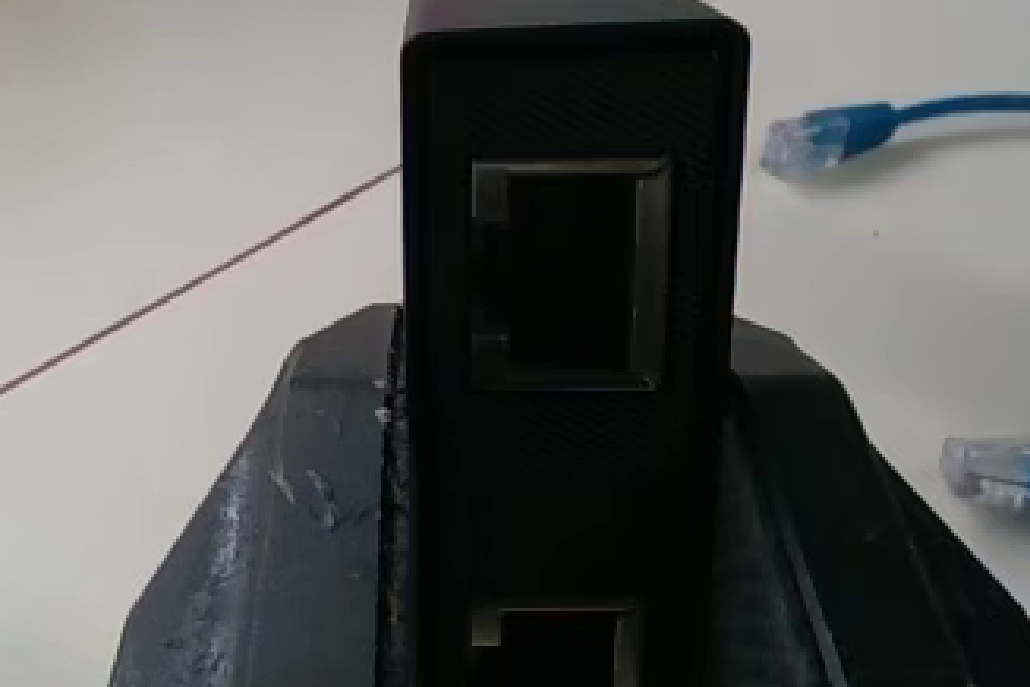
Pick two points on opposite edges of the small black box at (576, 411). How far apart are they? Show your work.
True size: about 1.9 cm
Opposite edges: (407, 411), (722, 411)
Apparent size = 722 - 407 = 315 px
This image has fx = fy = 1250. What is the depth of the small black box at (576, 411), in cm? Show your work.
Distance from the camera = focal length * true size / apparent size = 1250 * 1.9 / 315 = 7.5 cm
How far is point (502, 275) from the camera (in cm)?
7.6
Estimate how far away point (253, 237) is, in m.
0.267
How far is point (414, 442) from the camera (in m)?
0.076
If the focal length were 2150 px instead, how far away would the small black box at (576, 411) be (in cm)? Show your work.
Distance from the camera = focal length * true size / apparent size = 2150 * 1.9 / 315 = 13.0 cm
